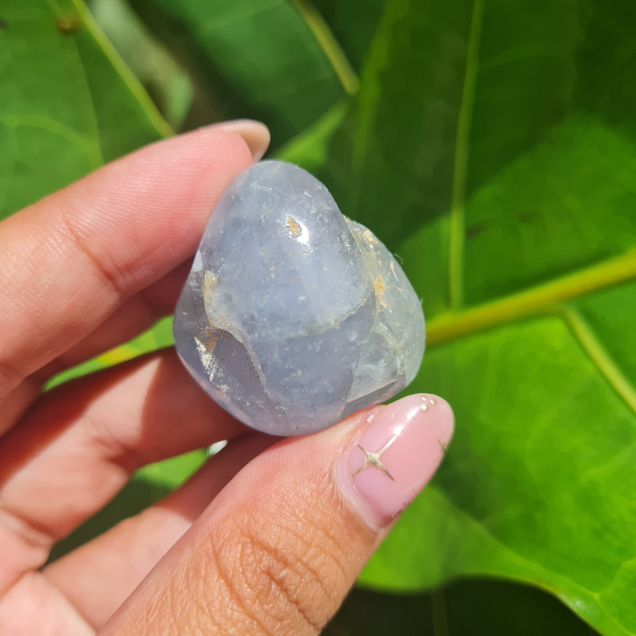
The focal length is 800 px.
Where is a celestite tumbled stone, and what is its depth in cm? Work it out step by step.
Position in the image: (294, 308)
Endpoints: (237, 176), (342, 417)
Span in the image = √((342 − 237)² + (417 − 176)²) = 263 px
True span ≈ 3.3 cm
Depth = focal length × true span / span in the image = 800 × 3.3 / 263 = 10.0 cm
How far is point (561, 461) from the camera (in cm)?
12.0
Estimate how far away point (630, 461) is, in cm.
11.5
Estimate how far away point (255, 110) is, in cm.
14.5
